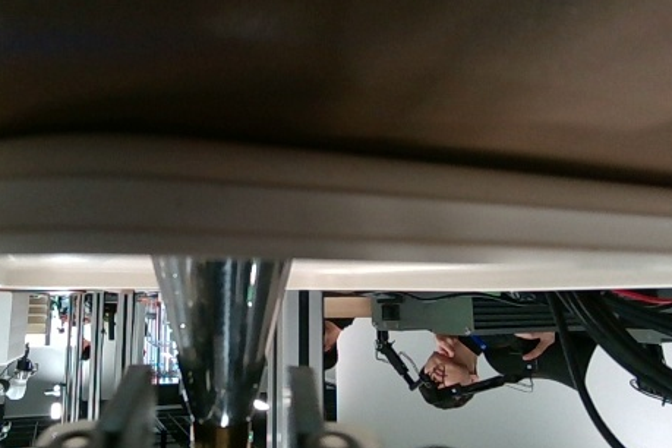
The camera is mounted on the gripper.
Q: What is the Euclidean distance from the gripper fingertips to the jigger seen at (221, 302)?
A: 8.6 centimeters
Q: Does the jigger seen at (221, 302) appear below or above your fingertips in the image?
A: above
